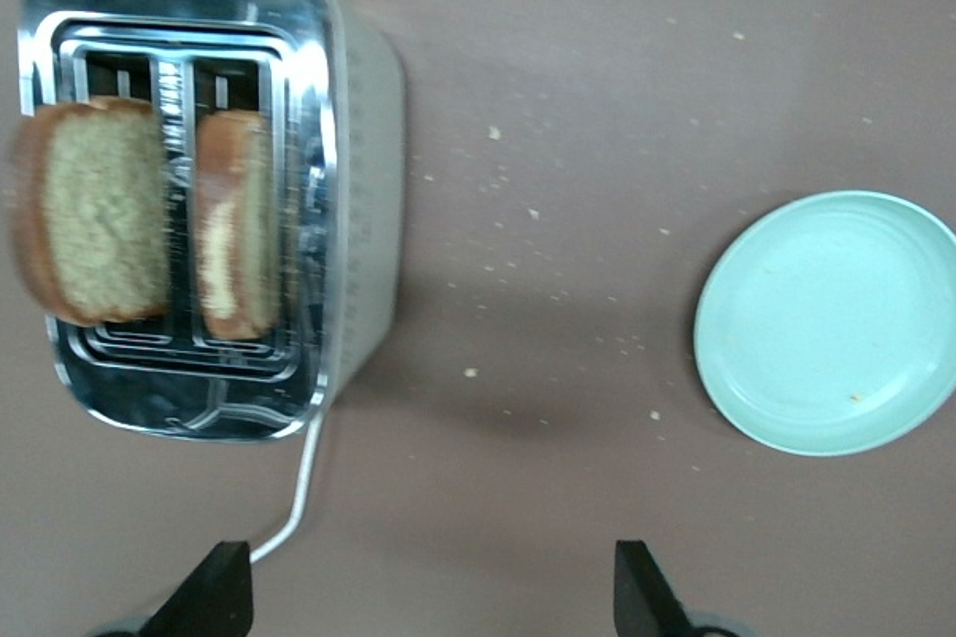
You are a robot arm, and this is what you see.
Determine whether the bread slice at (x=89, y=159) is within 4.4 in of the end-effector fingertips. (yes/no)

No.

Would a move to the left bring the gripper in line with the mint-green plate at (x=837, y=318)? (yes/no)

No.

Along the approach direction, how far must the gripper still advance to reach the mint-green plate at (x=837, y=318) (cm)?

30.1

